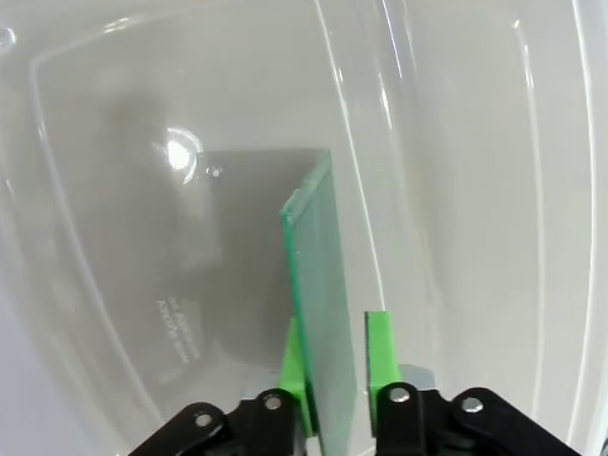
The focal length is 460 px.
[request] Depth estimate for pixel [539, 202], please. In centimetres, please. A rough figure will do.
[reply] I'd estimate 24 centimetres.
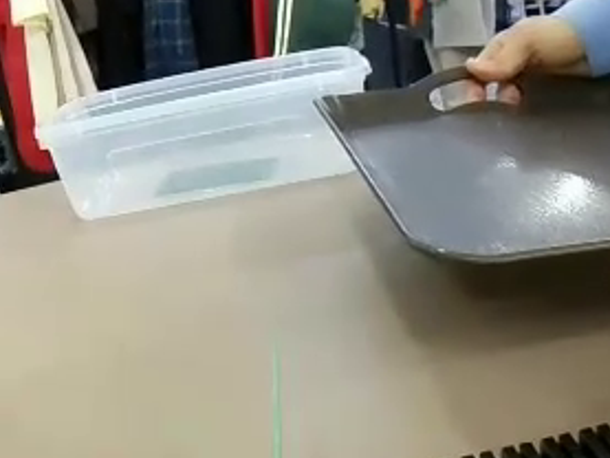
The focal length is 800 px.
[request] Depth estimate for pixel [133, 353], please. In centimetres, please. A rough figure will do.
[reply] I'd estimate 47 centimetres.
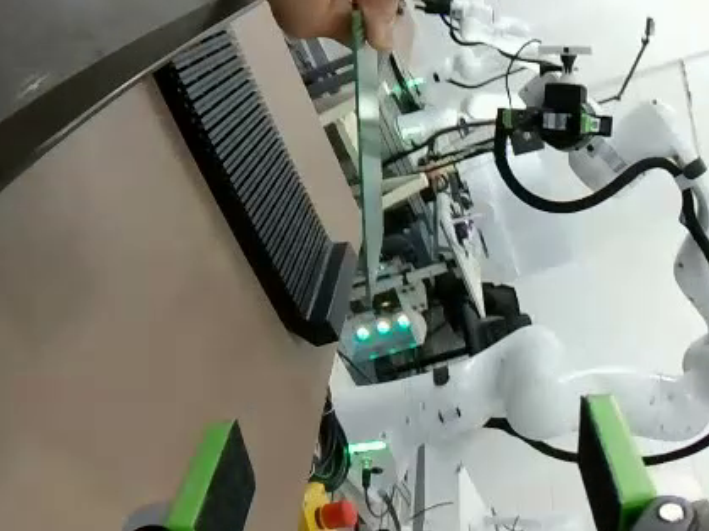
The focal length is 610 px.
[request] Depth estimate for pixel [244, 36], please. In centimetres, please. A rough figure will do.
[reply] I'd estimate 75 centimetres.
